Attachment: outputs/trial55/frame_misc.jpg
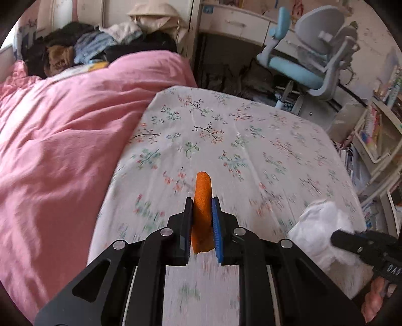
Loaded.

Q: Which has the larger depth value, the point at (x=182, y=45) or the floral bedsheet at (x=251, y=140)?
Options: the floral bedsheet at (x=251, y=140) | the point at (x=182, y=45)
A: the point at (x=182, y=45)
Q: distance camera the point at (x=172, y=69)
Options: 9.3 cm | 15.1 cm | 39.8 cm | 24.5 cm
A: 39.8 cm
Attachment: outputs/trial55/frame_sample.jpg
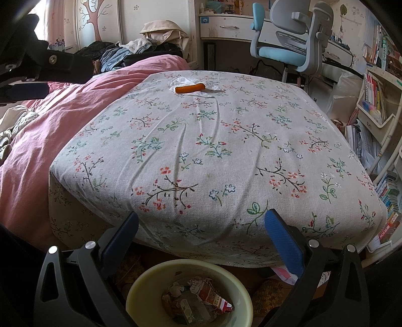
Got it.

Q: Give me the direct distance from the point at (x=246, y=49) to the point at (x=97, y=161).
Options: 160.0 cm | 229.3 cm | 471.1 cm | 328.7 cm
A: 160.0 cm
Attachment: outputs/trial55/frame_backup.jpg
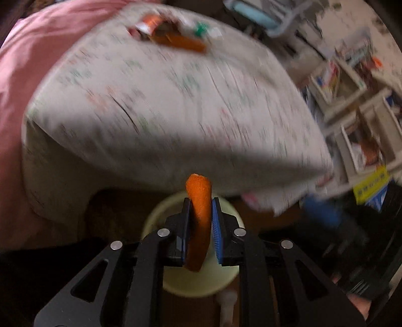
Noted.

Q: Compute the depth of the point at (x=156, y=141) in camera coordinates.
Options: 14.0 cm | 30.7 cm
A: 14.0 cm
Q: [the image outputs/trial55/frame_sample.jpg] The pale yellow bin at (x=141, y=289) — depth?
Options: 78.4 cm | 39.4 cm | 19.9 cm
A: 19.9 cm
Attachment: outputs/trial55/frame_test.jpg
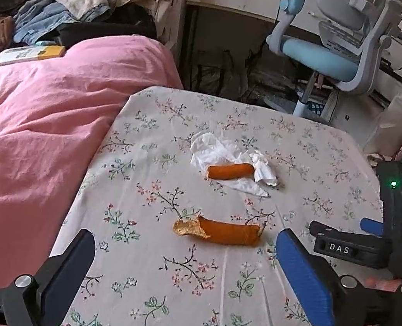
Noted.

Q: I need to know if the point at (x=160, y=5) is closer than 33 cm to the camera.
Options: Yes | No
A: No
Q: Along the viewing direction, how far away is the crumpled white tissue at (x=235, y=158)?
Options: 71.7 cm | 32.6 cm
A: 32.6 cm
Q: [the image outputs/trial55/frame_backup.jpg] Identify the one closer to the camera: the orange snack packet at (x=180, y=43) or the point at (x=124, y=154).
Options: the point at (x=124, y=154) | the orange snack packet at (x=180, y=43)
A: the point at (x=124, y=154)
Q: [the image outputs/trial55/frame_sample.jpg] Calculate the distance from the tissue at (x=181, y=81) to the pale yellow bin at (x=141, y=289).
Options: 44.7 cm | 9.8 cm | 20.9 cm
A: 44.7 cm
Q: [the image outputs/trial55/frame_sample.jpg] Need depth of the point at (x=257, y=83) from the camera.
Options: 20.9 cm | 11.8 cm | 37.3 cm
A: 37.3 cm
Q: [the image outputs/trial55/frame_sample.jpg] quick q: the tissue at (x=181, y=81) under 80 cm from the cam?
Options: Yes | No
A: Yes
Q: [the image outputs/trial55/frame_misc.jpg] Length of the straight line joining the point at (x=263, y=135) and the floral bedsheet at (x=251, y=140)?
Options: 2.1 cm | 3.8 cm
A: 3.8 cm
